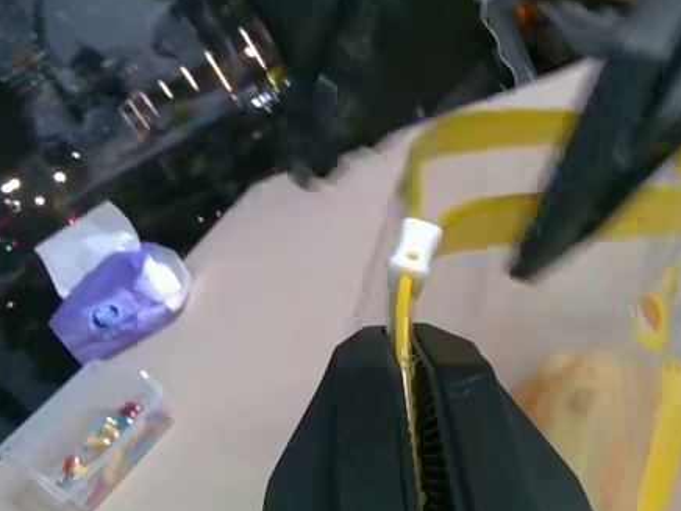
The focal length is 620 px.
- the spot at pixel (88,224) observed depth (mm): 620
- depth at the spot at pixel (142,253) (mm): 610
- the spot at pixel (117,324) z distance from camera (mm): 594
